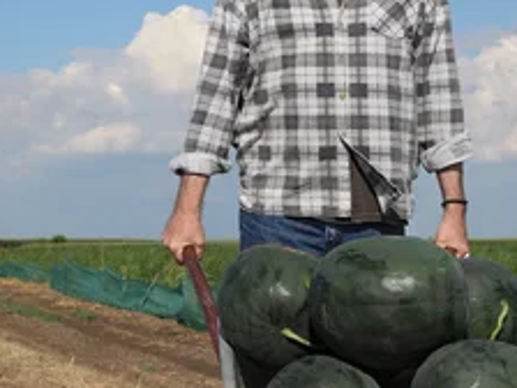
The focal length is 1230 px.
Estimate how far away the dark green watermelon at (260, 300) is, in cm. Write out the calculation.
Endpoints: (271, 244), (271, 372)
True size ≈ 37.8 cm
Size in the image = 372 − 244 = 128 px
Depth = focal length × true size ÷ size in the image = 1230 × 37.8 ÷ 128 = 363.2 cm
